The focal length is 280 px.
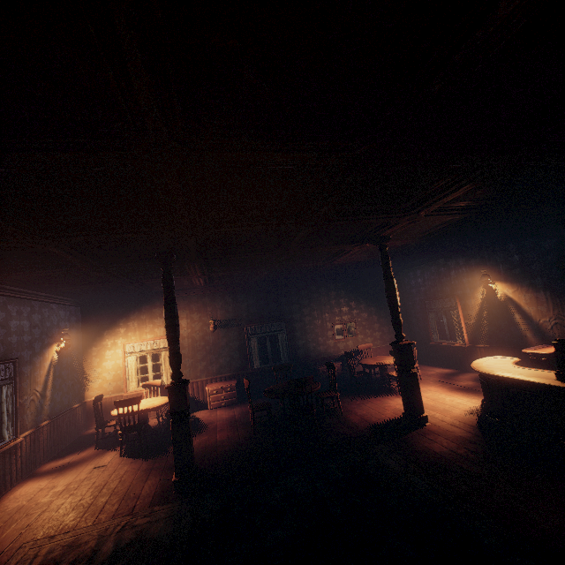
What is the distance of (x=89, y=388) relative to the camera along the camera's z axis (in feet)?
28.9

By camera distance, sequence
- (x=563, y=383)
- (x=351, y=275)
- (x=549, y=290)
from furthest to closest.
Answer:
(x=351, y=275) → (x=549, y=290) → (x=563, y=383)

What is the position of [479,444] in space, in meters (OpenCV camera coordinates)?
(3.26, 2.67, 4.66)

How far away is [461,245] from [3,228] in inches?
406

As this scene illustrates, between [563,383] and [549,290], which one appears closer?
[563,383]

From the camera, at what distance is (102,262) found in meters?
5.14

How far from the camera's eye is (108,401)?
8.84m

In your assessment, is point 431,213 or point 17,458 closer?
point 431,213

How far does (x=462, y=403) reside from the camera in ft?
21.4

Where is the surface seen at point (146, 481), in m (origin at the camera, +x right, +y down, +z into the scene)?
(-2.41, 3.52, 5.00)

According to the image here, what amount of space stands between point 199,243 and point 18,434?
18.0 ft

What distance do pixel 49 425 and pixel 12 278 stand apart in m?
3.84

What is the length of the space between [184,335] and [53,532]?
5.95 meters

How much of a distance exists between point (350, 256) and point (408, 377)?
11.6 ft

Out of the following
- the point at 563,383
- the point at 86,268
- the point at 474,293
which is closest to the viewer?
the point at 563,383

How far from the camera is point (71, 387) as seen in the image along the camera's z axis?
8016 mm

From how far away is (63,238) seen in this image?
377 centimetres

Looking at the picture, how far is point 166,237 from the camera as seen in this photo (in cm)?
431

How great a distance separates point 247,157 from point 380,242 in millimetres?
4363

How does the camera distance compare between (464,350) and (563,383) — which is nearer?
(563,383)

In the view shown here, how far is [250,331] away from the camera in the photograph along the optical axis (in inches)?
398

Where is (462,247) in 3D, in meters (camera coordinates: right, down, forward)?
(5.57, -1.08, 8.76)

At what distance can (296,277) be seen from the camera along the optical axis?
1075cm
